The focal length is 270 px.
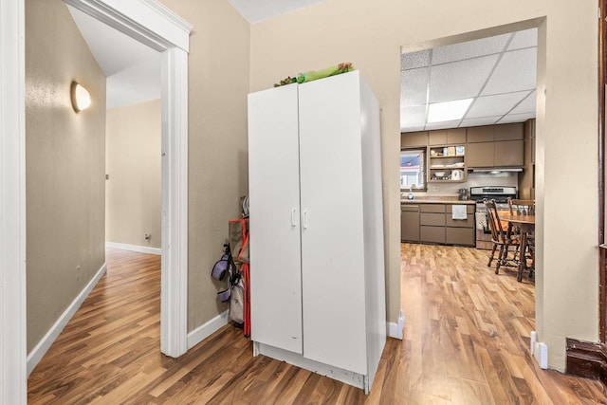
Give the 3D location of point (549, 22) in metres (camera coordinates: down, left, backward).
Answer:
(-1.09, -1.49, -1.63)

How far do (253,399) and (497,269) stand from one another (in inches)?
143

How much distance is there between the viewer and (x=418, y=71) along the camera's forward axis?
10.5ft

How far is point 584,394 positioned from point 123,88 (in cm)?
579

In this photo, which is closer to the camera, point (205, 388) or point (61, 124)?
point (205, 388)

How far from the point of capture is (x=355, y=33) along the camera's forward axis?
2.10 meters

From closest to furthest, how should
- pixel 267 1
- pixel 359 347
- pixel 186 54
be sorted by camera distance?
pixel 359 347, pixel 186 54, pixel 267 1

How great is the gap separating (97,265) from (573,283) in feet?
14.8

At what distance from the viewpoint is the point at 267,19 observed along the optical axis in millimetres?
2438

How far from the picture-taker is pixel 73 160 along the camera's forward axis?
2.53m

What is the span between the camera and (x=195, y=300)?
6.41 feet

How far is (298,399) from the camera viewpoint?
55.4 inches

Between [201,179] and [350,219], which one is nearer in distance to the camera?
[350,219]

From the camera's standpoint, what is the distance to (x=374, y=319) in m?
1.63

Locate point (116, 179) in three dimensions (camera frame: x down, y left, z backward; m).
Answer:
(-0.43, 3.55, -5.09)

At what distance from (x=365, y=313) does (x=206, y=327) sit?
4.13 feet

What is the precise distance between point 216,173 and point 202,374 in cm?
137

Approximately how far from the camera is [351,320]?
1478 millimetres

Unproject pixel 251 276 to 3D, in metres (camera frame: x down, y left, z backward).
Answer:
(0.49, 0.35, -1.80)

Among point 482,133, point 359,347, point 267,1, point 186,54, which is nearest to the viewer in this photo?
point 359,347

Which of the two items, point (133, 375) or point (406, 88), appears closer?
point (133, 375)

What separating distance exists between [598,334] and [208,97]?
2947mm

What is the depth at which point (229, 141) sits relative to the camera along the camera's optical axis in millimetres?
2250
